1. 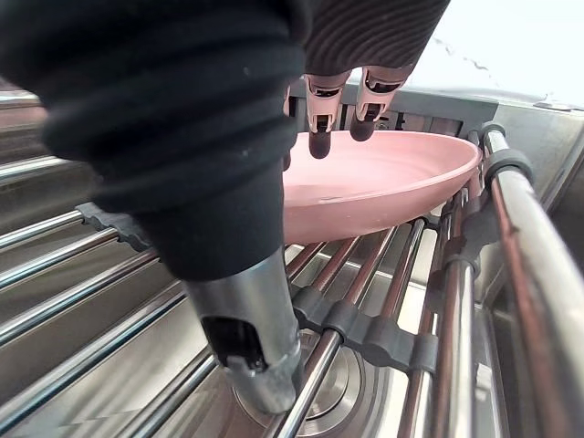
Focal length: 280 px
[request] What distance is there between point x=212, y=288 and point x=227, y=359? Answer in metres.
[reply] 0.020 m
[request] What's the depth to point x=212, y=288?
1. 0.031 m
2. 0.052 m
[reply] 2.
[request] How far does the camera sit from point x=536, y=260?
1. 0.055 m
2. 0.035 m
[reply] 1.
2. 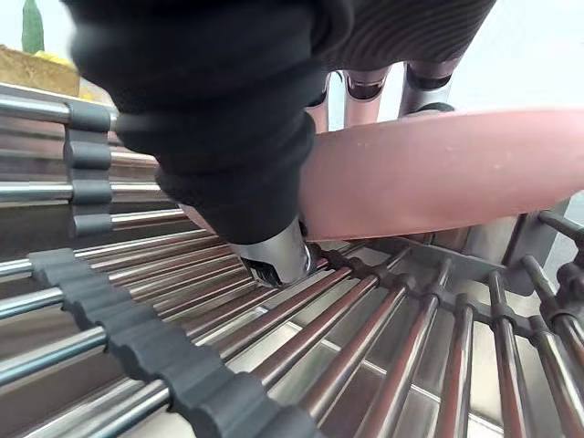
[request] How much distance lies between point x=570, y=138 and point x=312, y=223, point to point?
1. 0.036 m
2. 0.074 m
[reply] 2.
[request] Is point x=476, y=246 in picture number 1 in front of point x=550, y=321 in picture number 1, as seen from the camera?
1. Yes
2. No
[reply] 2.
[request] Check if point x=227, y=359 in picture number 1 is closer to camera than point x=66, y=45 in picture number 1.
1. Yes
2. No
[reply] 2.
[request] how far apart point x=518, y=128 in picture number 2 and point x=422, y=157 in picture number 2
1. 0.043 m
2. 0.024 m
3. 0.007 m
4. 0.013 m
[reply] 2.
